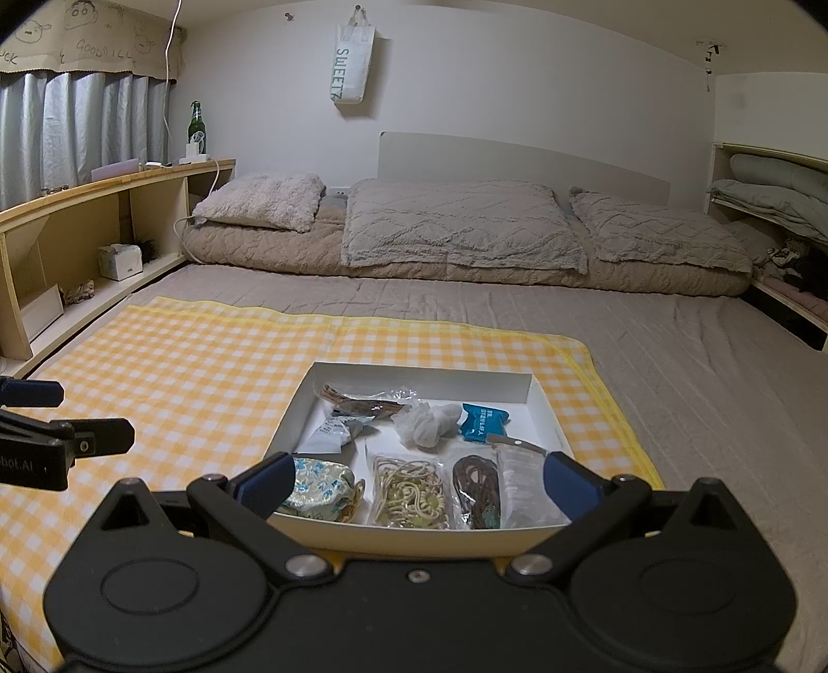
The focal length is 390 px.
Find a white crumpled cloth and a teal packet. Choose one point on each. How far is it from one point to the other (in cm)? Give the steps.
White crumpled cloth: at (426, 427), depth ≈ 44.4 cm
Teal packet: at (484, 422), depth ≈ 47.7 cm
Gap in the image plane ≈ 7.3 cm
Depth gap = 47.7 - 44.4 = 3.3 cm
Total distance = √(gap in the image plane² + depth gap²) = √(7.3² + 3.3²) = 8.0 cm
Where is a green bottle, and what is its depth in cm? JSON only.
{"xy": [195, 123], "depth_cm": 105.5}
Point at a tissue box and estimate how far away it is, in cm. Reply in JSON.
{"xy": [120, 262], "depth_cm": 77.5}
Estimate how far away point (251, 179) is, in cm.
103.4
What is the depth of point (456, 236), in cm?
102.3
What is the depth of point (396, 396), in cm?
54.0
